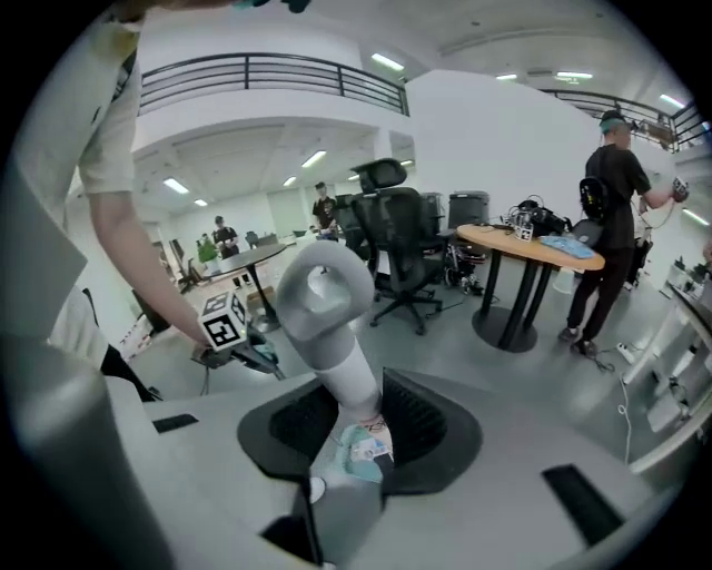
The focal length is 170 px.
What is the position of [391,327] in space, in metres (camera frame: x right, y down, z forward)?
(0.295, 0.365, 1.425)

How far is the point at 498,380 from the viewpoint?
0.79 metres

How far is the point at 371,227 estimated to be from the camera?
1.16 metres

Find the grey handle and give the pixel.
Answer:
[334, 345]

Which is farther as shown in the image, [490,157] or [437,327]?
[490,157]

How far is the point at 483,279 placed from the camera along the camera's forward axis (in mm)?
1910

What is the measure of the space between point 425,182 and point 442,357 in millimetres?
3756

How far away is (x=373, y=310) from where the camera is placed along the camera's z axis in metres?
1.70

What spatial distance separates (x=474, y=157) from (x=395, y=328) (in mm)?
3302

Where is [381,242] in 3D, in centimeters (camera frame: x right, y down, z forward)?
(16.5, -30.4, 113.9)

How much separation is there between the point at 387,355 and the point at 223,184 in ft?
20.58

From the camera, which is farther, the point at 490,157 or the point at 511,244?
the point at 490,157

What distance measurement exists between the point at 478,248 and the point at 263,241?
6.76 metres

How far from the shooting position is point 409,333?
133.0 centimetres

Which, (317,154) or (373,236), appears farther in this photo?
(317,154)

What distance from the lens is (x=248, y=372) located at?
1135 millimetres

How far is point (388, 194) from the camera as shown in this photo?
0.84 m

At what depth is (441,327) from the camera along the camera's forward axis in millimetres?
1322
